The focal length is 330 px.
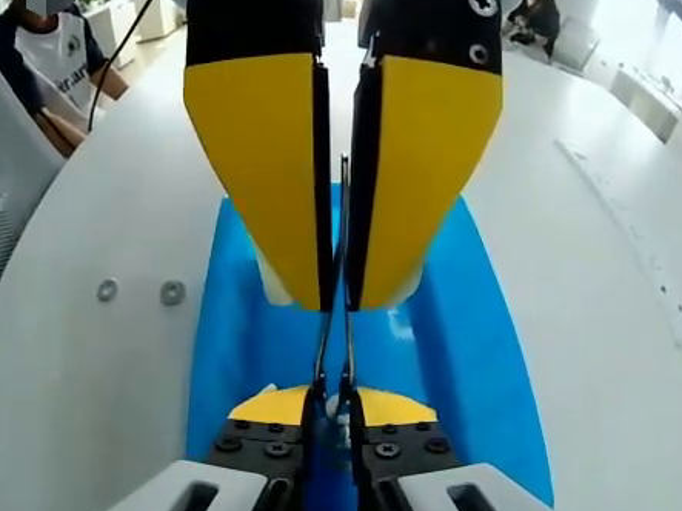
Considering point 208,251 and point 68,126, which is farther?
point 68,126

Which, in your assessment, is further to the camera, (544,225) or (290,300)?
(544,225)

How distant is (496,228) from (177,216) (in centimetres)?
23.1

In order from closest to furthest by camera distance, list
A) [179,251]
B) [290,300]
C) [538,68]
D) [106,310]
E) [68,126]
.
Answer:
[290,300] < [106,310] < [179,251] < [68,126] < [538,68]

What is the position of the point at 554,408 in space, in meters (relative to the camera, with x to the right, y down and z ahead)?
(0.122, 0.089, 0.142)

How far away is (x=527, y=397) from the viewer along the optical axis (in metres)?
0.10

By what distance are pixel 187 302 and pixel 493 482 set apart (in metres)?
0.17

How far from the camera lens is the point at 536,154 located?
303 mm

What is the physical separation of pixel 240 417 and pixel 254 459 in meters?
0.02

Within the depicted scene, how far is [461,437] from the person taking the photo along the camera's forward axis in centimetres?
12.9

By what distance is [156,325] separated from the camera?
0.16 meters

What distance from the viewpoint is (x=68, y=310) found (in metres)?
0.15

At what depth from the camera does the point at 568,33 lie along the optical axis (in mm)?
1354

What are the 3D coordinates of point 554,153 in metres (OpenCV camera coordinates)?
(0.256, -0.119, 0.314)

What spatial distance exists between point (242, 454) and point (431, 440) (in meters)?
0.05

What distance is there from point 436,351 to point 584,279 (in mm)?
148

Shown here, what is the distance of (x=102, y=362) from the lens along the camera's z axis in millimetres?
137

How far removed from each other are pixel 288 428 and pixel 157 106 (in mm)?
371

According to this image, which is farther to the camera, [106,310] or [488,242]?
[488,242]

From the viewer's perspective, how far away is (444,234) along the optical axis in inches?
6.75

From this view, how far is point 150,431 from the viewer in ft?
0.40

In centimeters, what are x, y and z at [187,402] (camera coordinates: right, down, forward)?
(-7.4, 7.2, 13.4)

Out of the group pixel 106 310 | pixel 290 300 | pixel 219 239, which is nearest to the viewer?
pixel 290 300
